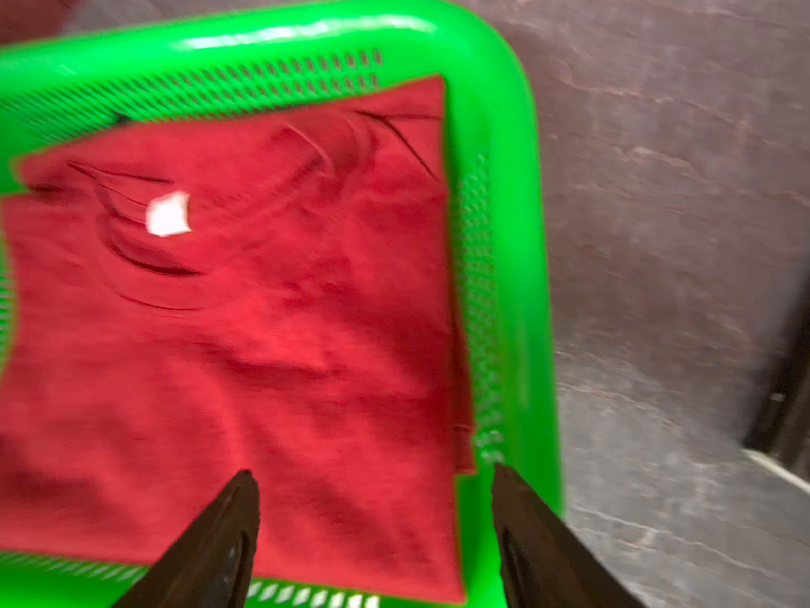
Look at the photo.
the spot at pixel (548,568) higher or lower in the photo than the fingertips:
lower
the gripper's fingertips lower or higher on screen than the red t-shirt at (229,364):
lower
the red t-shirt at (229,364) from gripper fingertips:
0.13 m
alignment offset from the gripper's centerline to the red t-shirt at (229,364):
0.08 m to the left and 0.03 m down
